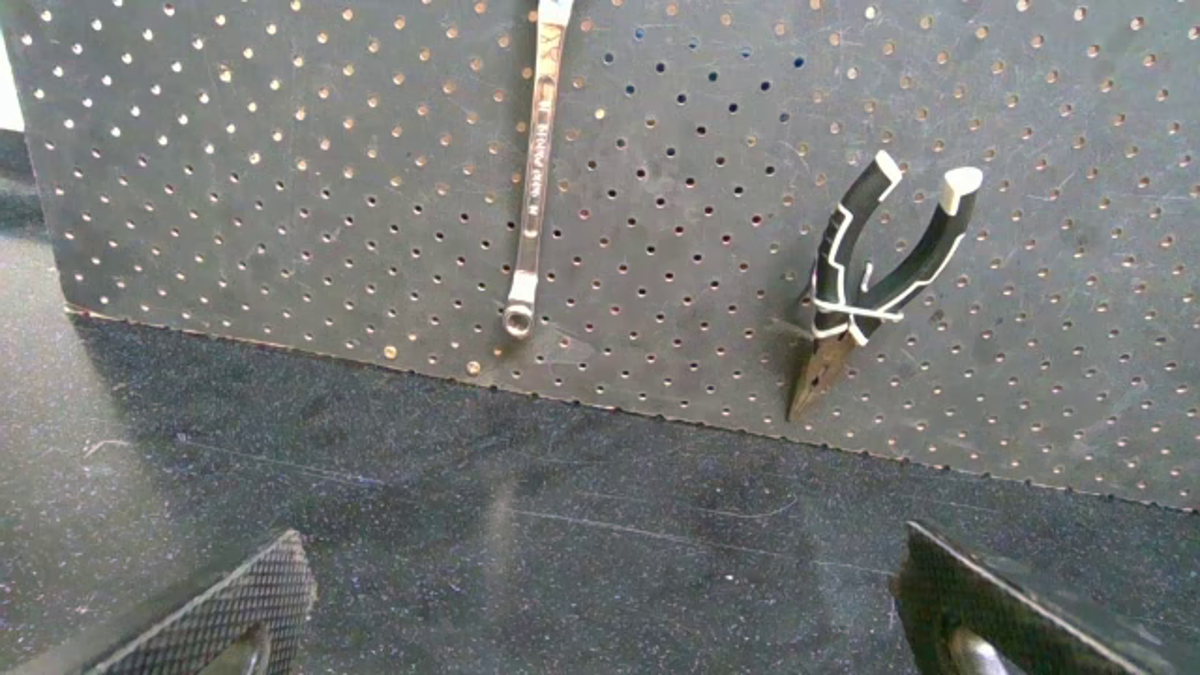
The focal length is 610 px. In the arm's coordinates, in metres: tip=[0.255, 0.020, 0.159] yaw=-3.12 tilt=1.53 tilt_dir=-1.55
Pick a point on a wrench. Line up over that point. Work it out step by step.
Wrench: pixel (531, 179)
Going straight down, the gripper lands: below the picture
Error right in the picture ≈ -0.044 m
Error up in the picture ≈ 0.242 m
Picture right, in the arm's axes = (cos(yaw), sin(yaw)) = (cos(-3.12), sin(-3.12)) = (-1.000, -0.022)
Picture up, in the arm's axes = (-sin(yaw), cos(yaw)) = (0.022, -1.000)
Move = error right * picture right + error up * picture up = -0.044 * (-1.000, -0.022) + 0.242 * (0.022, -1.000) = (0.049, -0.241) m
New position = tip + move = (0.255, 0.020) + (0.049, -0.241) = (0.304, -0.221) m
Length of the move = sqrt(0.049^2 + (-0.241)^2) = 0.246 m
Already lined up (within 0.02 m)? 0.246 >= 0.02, so no
